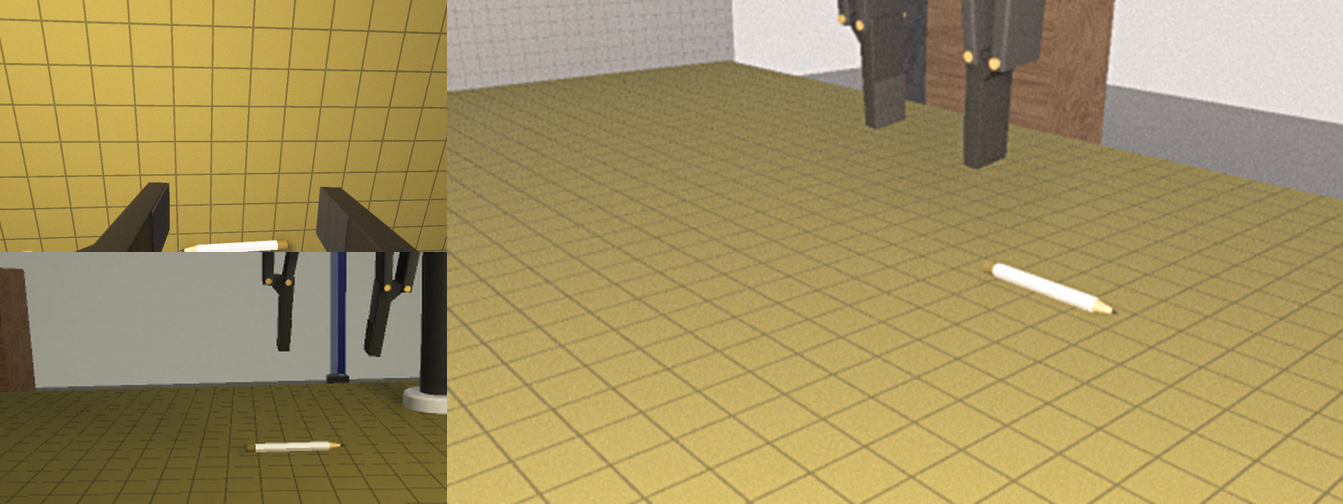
Between the surface at <297, 136> and the pencil near <240, 246>, how far is it?
(1) 12 cm (2) 37 cm (3) 21 cm
Answer:
1
What's the distance to the surface at <72, 138> from the camera position?
(1) 39 cm (2) 23 cm
Answer:
2
how far between the surface at <332, 75> and the surface at <72, 138>
(1) 23 cm (2) 11 cm
Answer:
1
Quick one: depth of the pencil near <240, 246>?
(1) 17 cm (2) 66 cm (3) 42 cm (4) 26 cm
Answer:
4
